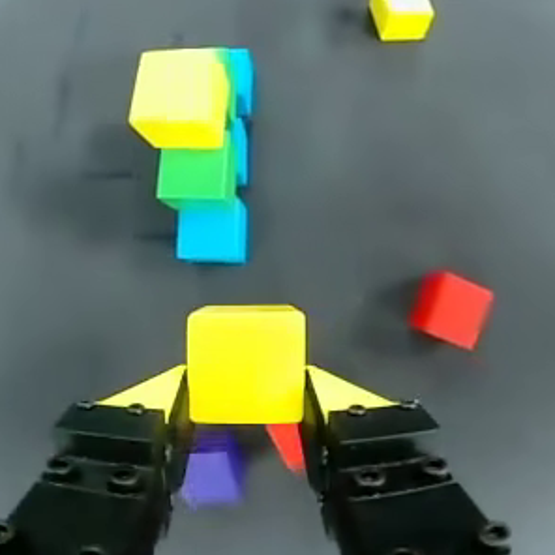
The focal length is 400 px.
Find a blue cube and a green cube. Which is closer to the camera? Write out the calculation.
Blue cube: pixel (212, 231), depth ≈ 18.7 cm
Green cube: pixel (195, 177), depth ≈ 16.2 cm
Depths: 16.2 < 18.7
Closer to the camera: green cube
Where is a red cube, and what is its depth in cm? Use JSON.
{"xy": [449, 312], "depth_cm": 16.9}
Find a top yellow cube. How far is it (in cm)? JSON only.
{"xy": [400, 6], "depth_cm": 19.6}
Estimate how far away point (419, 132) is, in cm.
21.4
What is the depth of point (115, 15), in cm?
25.6
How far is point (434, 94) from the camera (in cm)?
21.6
